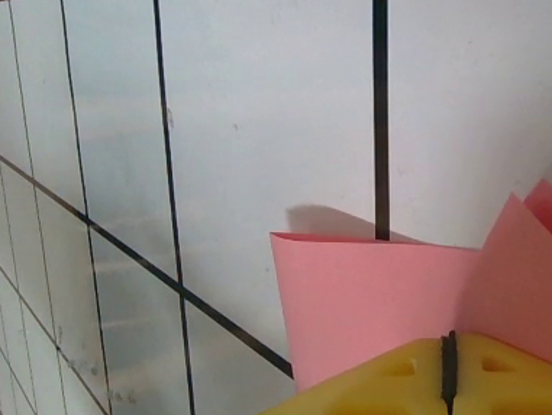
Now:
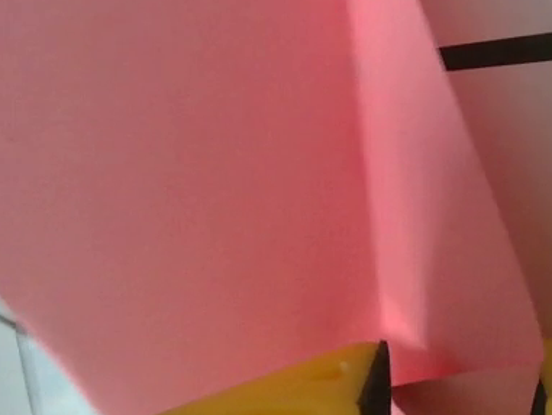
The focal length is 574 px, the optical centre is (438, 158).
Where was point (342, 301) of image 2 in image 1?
out of view
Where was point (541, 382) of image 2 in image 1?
on the gripper
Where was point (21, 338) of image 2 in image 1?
out of view
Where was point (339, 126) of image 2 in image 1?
out of view
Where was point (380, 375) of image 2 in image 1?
on the gripper
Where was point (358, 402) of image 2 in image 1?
on the gripper
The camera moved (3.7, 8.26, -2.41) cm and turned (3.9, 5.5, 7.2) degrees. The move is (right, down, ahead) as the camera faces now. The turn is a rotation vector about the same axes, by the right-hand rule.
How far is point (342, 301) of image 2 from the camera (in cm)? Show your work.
In image 1: out of view, so can't triangulate
Depth by eye ≈ 10.9 cm
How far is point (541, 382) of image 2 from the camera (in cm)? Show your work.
In image 1: it moves with the camera, so can't triangulate
Depth by eye ≈ 7.6 cm
